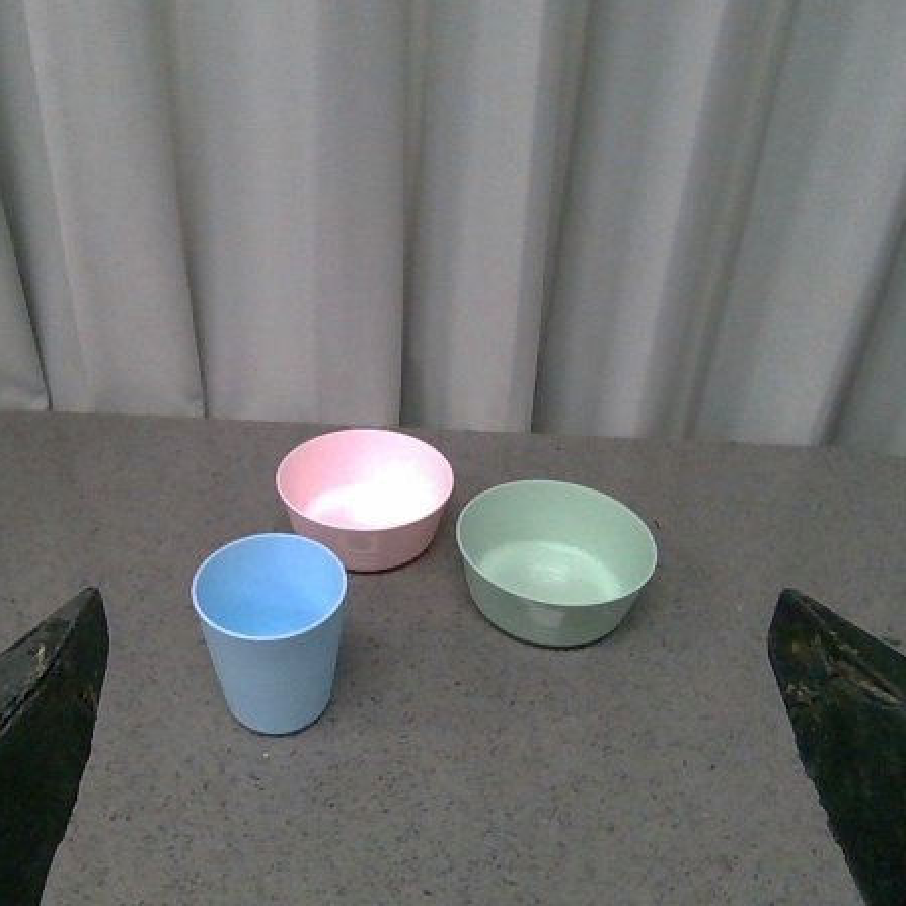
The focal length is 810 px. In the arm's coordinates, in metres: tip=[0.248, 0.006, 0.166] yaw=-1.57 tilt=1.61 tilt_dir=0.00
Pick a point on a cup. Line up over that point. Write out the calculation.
Cup: pixel (270, 590)
Where the gripper would land: below the picture
Gap right in the picture ~ -0.063 m
Gap up in the picture ~ 0.278 m
Picture right, in the arm's axes = (cos(yaw), sin(yaw)) = (cos(-1.57), sin(-1.57)) = (0.001, -1.000)
Picture up, in the arm's axes = (-sin(yaw), cos(yaw)) = (1.000, 0.001)
Move = gap right * picture right + gap up * picture up = -0.063 * (0.001, -1.000) + 0.278 * (1.000, 0.001) = (0.278, 0.063) m
Goal = tip + move = (0.248, 0.006) + (0.278, 0.063) = (0.526, 0.069) m
Distance to move = sqrt(0.278**2 + 0.063**2) = 0.285 m
Already lined up (within 0.02 m)? 0.285 >= 0.02, so no
